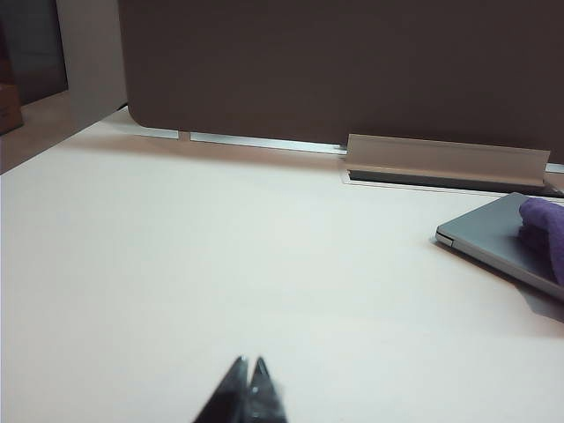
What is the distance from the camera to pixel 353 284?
16.46 inches

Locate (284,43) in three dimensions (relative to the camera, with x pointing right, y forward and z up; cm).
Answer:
(-0.9, 70.9, 29.9)

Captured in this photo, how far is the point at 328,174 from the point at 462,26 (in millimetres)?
334

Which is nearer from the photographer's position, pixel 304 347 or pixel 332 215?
pixel 304 347

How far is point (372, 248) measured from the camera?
0.490 metres

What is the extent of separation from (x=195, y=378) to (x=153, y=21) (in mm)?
630

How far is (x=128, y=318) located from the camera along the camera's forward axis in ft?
1.139

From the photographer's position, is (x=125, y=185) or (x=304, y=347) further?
(x=125, y=185)

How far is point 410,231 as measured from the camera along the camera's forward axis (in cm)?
53.8

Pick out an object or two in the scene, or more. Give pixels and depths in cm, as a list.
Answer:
- thin silver-grey laptop (494, 238): 49.1 cm

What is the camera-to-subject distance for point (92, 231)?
474 mm

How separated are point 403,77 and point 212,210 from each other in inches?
17.02

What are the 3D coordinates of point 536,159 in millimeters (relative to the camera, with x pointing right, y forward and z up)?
(466, 760, 101)

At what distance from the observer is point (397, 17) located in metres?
0.678

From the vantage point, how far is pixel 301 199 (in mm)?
608

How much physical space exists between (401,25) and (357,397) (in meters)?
0.614

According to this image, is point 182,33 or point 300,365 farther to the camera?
point 182,33

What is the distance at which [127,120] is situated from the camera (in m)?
0.955
